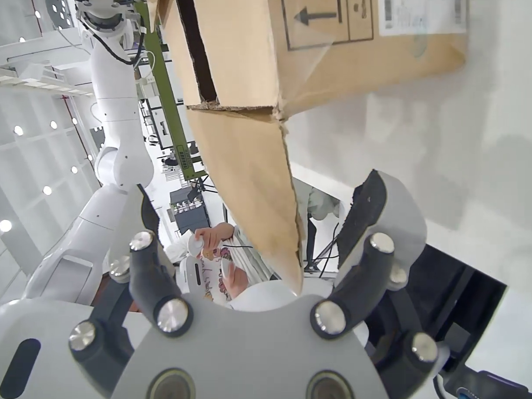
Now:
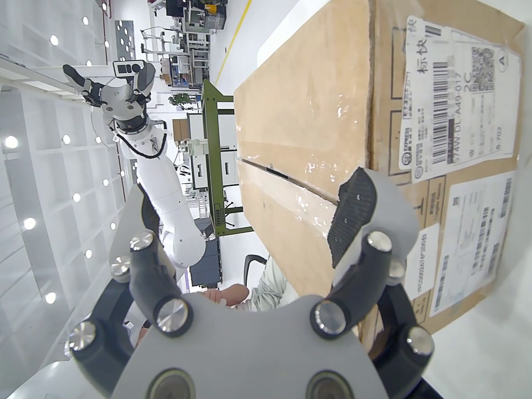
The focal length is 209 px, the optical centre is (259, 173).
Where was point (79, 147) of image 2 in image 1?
[34, 136]
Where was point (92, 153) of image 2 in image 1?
[50, 142]
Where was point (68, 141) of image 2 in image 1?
[21, 132]
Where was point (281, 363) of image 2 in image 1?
on the gripper
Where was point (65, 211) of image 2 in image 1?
[39, 207]
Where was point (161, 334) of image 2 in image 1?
on the gripper
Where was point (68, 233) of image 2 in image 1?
[49, 228]
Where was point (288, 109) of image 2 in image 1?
out of view
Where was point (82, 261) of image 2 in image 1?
hidden
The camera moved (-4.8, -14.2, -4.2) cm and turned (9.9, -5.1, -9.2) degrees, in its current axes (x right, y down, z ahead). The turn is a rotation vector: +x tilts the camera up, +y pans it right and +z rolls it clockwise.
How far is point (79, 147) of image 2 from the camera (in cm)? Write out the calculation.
In image 1: (34, 136)
Lens distortion: too large to triangulate
Depth by eye: about 518.8 cm
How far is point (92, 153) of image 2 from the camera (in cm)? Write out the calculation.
In image 1: (50, 142)
Lens distortion: too large to triangulate
Depth by eye: about 564.0 cm
